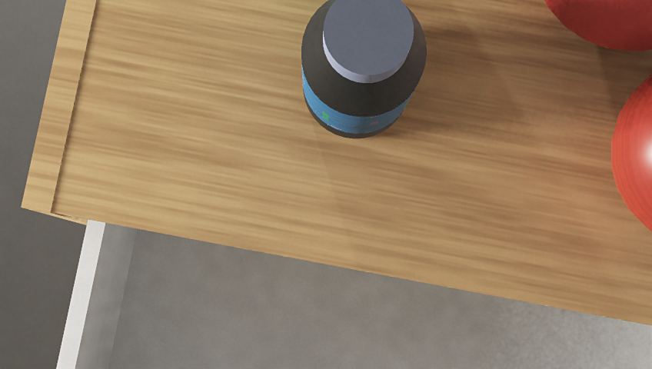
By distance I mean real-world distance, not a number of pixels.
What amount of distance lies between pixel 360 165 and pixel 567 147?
0.088 meters

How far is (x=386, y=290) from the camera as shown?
528 millimetres

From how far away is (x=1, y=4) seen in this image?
1030mm

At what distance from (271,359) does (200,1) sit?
0.197m

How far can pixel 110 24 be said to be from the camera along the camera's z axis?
16.75 inches

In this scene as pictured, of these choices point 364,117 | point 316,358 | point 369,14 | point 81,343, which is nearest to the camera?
point 369,14

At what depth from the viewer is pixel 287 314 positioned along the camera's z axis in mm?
526

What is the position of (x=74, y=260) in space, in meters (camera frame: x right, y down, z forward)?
(-0.252, 0.076, 1.004)

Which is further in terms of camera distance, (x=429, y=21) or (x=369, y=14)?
(x=429, y=21)

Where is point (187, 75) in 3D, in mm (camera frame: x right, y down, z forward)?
(-58, -46, 424)

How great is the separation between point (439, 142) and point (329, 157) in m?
0.047

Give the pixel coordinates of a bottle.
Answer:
(361, 64)

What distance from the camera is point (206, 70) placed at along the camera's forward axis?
42.4 centimetres

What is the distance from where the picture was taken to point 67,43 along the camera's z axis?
424 millimetres

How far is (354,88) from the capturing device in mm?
348

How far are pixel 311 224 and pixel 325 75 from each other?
87mm

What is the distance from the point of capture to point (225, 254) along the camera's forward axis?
529mm

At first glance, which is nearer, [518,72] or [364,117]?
[364,117]
